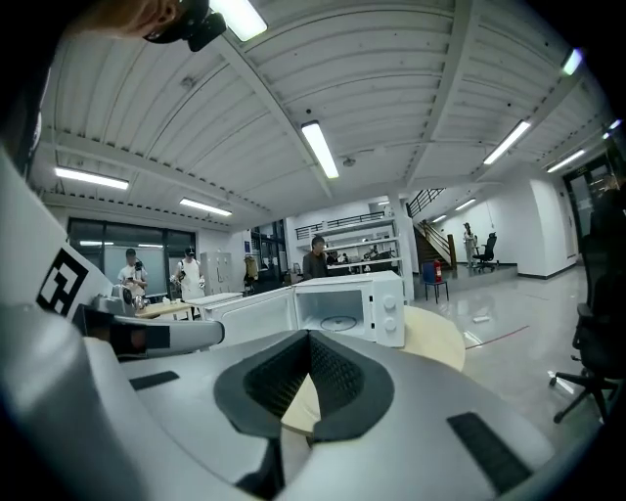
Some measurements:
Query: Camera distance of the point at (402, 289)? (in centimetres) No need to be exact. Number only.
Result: 42
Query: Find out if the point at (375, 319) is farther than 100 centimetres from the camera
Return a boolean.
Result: False
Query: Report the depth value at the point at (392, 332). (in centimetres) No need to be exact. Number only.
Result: 43
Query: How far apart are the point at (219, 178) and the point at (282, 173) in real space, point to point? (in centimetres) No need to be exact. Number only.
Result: 119
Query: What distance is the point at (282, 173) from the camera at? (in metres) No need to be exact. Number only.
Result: 2.60
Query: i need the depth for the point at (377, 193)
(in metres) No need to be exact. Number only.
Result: 3.31
